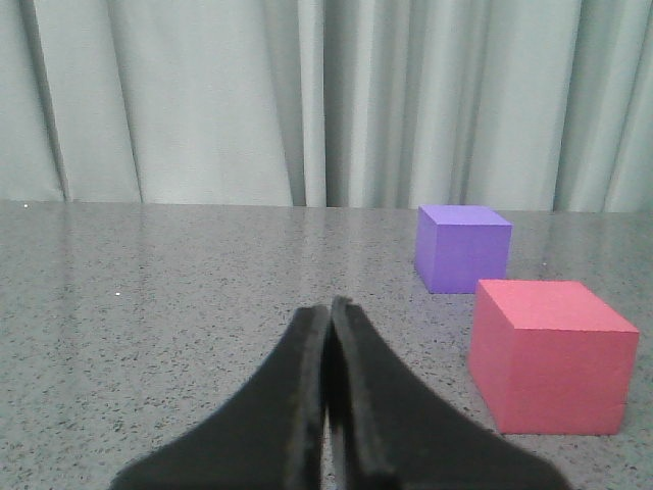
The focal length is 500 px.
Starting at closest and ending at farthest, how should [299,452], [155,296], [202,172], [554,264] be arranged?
[299,452] → [155,296] → [554,264] → [202,172]

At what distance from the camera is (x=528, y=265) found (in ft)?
1.573

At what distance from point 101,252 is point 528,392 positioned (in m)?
0.397

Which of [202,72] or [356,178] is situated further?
[356,178]

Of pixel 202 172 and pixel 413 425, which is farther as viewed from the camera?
pixel 202 172

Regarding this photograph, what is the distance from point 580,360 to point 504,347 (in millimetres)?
34

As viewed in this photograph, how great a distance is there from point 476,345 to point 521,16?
47.4 cm

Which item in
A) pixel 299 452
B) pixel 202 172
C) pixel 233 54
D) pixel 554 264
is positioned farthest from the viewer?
pixel 202 172

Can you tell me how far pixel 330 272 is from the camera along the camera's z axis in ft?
1.472

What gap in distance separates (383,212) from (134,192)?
1.070ft

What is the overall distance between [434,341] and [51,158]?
54.7 cm

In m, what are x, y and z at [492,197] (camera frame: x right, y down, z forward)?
(0.225, -0.034, 0.685)

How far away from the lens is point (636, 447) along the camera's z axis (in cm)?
24.4

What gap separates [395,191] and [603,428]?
1.525 ft

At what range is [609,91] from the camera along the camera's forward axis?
631 millimetres

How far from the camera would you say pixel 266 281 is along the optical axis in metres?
0.427

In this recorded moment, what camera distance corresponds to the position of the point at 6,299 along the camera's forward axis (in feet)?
1.253

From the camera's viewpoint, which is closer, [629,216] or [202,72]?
[202,72]

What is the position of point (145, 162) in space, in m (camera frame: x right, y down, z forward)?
(-0.235, -0.077, 0.650)

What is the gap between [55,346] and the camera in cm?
32.0

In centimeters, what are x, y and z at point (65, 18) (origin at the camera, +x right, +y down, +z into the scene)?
(-30.3, -23.5, 58.4)

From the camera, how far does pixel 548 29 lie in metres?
0.608

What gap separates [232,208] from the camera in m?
0.645
